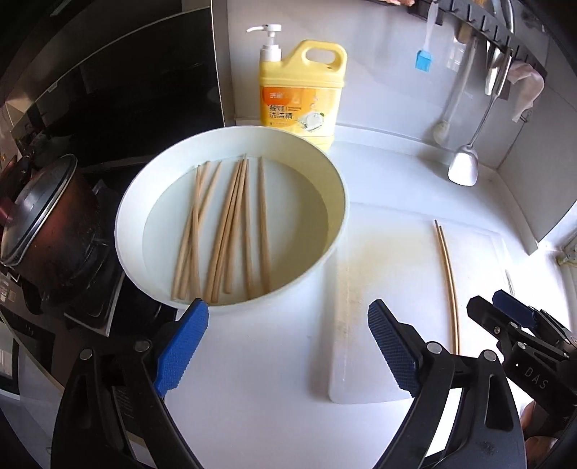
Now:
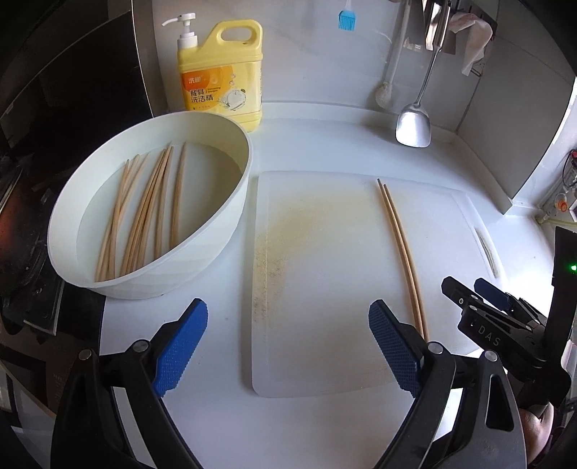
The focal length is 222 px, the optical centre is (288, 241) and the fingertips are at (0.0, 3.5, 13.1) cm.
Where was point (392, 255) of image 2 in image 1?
[442, 293]
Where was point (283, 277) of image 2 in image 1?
[362, 305]
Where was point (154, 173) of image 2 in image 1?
[233, 185]
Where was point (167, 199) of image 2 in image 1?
[251, 216]
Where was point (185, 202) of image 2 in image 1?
[271, 223]
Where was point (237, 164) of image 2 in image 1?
[318, 191]
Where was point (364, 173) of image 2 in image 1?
[423, 213]
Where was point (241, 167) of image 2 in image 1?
[323, 196]
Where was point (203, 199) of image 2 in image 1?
[290, 224]
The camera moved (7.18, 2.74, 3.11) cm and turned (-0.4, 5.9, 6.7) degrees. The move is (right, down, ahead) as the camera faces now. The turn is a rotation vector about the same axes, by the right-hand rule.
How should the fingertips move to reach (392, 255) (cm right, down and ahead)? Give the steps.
Match in image 1: (442, 293)
Lens distortion: too large to triangulate
Depth by eye: about 23.4 cm
Right of the camera: about 11.9 cm
Down from the camera: about 1.6 cm
From the fingertips = (right, down, depth) - fingertips = (11.9, 1.6, 23.4) - (0.0, 3.5, 13.1) = (11.9, -1.9, 10.3) cm
Between the fingers? no
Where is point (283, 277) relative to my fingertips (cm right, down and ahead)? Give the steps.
Match in image 1: (362, 305)
Lens distortion: too large to triangulate
Depth by eye: about 21.4 cm
Right of the camera = (x - centre x) * depth / focal length = (283 - 288) * 21.4 / 222 = -0.5 cm
Down from the camera = (y - centre y) * depth / focal length = (277 - 241) * 21.4 / 222 = 3.5 cm
From the fingertips = (right, down, depth) - fingertips = (-0.5, 3.5, 21.4) - (0.0, 3.5, 13.1) = (-0.5, 0.0, 8.3) cm
Between the fingers? no
